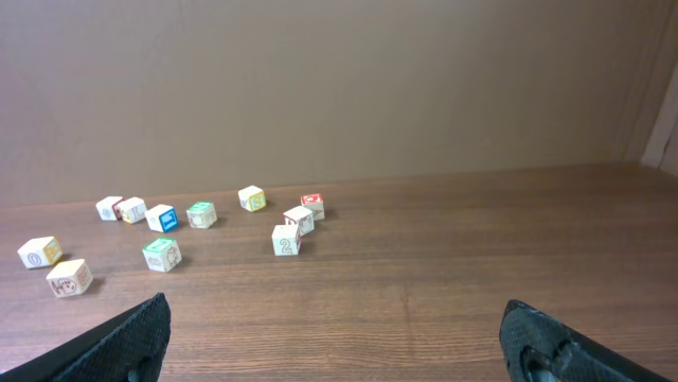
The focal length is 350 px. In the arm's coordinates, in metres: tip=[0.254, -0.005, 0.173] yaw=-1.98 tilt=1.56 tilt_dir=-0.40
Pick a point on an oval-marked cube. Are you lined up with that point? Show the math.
Oval-marked cube: at (69, 277)
Spot straight below the gripper: below the picture
Gap right in the picture ≈ -0.321 m
Gap up in the picture ≈ 0.236 m
Picture right, in the arm's axes = (cos(yaw), sin(yaw)) = (cos(-1.98), sin(-1.98)) = (-0.398, -0.917)
Picture up, in the arm's axes = (-sin(yaw), cos(yaw)) = (0.917, -0.398)
Move = gap right * picture right + gap up * picture up = -0.321 * (-0.398, -0.917) + 0.236 * (0.917, -0.398) = (0.344, 0.200) m
New position = tip + move = (0.254, -0.005) + (0.344, 0.200) = (0.598, 0.195) m
Length of the move = sqrt(0.344^2 + 0.200^2) = 0.398 m
Lined up (within 0.02 m)? 0.398 >= 0.02, so no
